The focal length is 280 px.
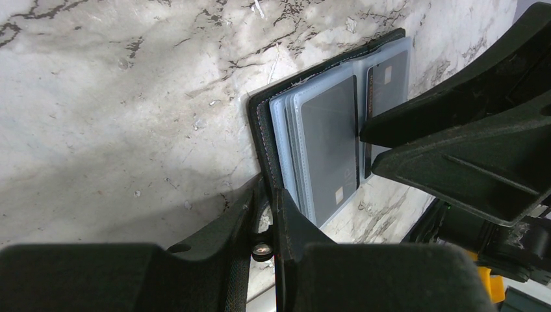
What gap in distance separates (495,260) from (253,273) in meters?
0.376

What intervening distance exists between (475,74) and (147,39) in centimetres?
17.6

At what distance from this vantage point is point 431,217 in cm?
41.5

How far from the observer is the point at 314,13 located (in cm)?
15.0

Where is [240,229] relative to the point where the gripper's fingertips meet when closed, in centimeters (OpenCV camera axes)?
(-0.5, 0.4, -5.8)

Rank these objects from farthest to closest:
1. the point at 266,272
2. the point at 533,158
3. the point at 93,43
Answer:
the point at 266,272
the point at 533,158
the point at 93,43

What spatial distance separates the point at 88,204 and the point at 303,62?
0.391 ft

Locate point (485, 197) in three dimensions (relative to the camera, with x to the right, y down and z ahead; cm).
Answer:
(11.5, 2.1, 15.5)

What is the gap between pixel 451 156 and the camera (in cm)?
14.5

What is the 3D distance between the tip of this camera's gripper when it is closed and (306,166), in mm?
28

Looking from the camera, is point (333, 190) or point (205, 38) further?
point (333, 190)

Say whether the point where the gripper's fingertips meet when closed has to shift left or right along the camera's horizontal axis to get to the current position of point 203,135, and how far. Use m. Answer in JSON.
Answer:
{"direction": "left", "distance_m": 0.026}

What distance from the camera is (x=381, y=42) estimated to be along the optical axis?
0.199 m

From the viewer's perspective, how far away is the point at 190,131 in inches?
4.65

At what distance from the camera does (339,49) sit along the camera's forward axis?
173mm

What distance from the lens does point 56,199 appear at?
0.091 metres

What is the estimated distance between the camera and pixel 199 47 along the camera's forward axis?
11.1 centimetres

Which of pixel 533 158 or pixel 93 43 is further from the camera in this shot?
pixel 533 158

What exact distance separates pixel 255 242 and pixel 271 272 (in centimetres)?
7.2

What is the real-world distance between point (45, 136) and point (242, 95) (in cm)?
7.5

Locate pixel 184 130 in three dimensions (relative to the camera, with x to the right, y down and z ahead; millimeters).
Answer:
(-39, -12, 116)

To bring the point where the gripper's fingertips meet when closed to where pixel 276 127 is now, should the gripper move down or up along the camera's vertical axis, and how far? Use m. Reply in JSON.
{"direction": "up", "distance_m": 0.034}

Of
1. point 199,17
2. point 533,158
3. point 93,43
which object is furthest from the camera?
point 533,158

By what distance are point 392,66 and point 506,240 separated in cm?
32.8

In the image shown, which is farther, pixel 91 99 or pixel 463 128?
pixel 463 128

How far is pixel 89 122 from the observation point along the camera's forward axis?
0.302 feet

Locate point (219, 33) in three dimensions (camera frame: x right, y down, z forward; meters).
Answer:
(-0.024, -0.052, 0.115)
